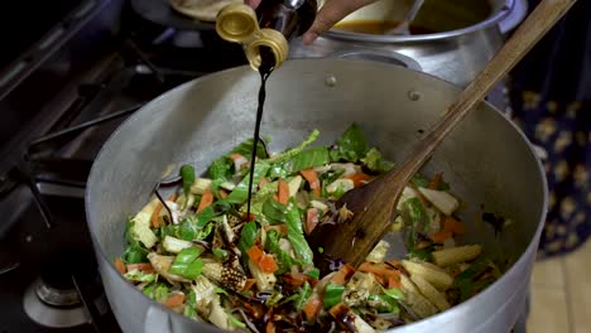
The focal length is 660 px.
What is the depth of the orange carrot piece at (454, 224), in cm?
94.9
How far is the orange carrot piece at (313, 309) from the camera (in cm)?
72.3
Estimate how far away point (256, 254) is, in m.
0.835
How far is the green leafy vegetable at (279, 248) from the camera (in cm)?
83.9
